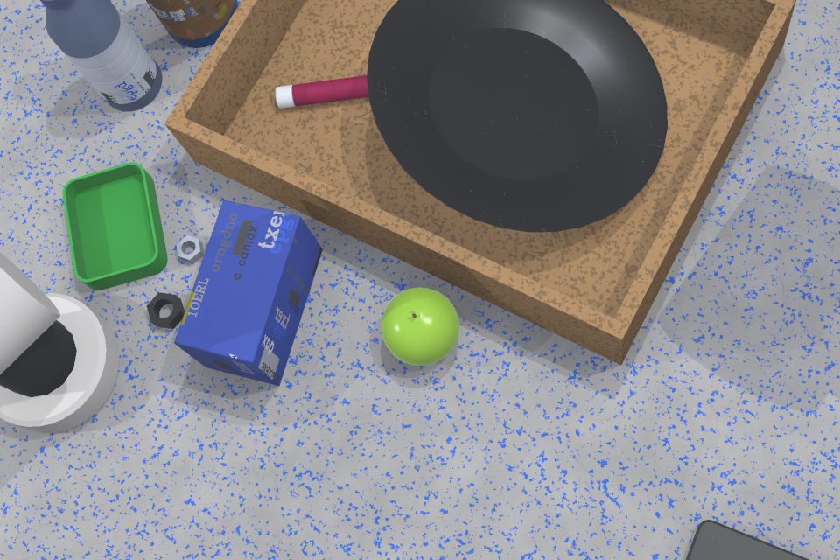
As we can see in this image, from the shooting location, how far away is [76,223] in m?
1.016

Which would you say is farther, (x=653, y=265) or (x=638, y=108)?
(x=638, y=108)

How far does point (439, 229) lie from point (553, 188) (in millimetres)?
100

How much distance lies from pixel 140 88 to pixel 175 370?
0.812 ft

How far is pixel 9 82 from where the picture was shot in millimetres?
1078

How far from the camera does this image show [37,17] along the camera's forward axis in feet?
3.596

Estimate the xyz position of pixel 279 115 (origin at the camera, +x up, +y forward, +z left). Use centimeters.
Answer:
(14.1, 102.4, 12.0)

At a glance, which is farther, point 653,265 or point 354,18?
point 354,18

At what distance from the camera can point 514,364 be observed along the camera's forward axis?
0.928 meters

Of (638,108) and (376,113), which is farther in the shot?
(638,108)

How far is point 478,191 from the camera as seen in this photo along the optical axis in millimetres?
915

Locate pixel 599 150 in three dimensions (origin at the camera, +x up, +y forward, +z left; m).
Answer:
(0.103, 0.957, -0.144)

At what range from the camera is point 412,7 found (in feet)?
3.152

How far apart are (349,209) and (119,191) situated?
236 millimetres

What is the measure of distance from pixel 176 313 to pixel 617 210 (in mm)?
361

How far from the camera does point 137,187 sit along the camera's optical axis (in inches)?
40.25

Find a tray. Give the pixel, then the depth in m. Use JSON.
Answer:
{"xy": [115, 227], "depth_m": 1.014}

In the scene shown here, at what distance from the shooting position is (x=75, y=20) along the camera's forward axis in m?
0.927
